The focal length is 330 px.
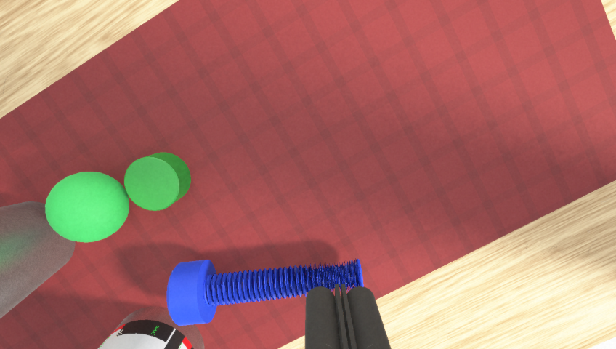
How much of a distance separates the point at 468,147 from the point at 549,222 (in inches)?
2.98

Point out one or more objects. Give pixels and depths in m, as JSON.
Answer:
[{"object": "ball", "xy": [87, 206], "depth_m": 0.181}, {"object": "cylinder", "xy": [157, 181], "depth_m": 0.196}, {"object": "bolt", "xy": [210, 291], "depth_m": 0.203}]

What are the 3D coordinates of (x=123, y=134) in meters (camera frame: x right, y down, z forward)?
(-0.117, -0.025, 0.211)

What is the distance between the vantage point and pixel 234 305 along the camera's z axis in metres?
0.234

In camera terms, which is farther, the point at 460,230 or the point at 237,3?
the point at 460,230

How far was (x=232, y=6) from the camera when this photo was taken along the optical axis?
0.194m

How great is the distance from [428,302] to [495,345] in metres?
0.061

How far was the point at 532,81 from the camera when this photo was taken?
0.659 feet

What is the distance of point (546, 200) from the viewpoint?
21.6 cm

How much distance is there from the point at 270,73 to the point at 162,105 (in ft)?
0.230

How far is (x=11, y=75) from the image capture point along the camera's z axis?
205mm

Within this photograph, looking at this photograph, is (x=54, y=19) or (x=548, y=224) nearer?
(x=54, y=19)

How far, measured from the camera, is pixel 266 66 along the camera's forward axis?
20.1 centimetres

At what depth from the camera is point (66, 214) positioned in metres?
0.178

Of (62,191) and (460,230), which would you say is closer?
(62,191)

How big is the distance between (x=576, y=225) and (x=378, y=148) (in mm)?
141

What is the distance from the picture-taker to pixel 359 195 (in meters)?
0.217

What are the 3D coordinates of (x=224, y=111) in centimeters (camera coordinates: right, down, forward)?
(-5.2, -3.9, 20.7)
